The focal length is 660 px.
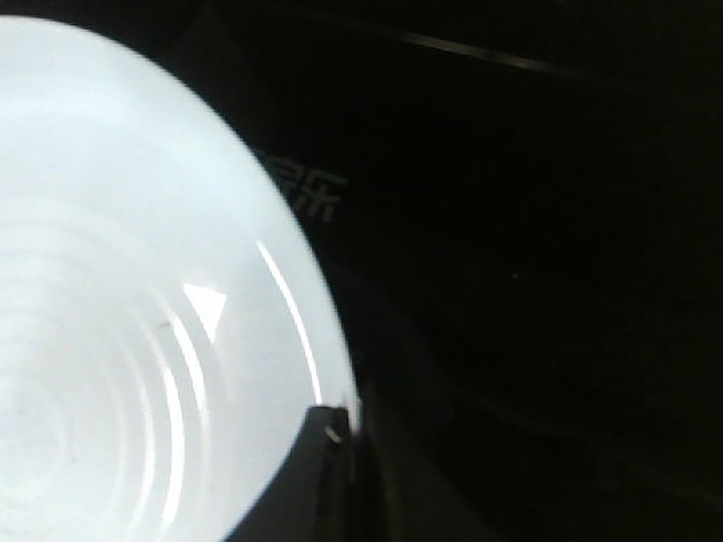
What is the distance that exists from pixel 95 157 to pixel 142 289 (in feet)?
0.094

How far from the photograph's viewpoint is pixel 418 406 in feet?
0.579

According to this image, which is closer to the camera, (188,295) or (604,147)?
(188,295)

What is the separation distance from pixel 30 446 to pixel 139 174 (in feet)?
0.201

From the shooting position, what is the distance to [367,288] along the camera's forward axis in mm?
189

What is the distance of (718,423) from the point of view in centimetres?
15.8

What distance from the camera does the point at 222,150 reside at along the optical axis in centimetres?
12.5

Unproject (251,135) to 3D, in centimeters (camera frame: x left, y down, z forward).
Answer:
(3.6, -4.4, 21.3)

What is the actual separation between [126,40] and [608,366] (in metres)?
0.201

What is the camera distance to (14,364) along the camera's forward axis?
13.7 centimetres

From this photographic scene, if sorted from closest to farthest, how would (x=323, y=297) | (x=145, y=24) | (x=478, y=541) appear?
(x=478, y=541), (x=323, y=297), (x=145, y=24)

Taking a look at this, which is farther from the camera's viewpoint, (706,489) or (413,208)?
(413,208)

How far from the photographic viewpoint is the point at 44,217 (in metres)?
0.137

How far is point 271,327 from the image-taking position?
12.6cm

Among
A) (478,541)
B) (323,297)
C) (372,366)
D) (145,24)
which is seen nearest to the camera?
(478,541)

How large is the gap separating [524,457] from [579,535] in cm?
2.1

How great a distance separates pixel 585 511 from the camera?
160 mm

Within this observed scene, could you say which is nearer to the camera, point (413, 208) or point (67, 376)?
point (67, 376)

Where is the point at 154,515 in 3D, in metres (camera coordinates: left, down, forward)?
(0.042, 0.049, 0.132)

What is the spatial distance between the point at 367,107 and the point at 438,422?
0.319ft

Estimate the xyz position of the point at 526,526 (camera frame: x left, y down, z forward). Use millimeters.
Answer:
(-40, 62, 162)

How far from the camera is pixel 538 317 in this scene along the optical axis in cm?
17.5

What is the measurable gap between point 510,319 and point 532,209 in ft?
0.104
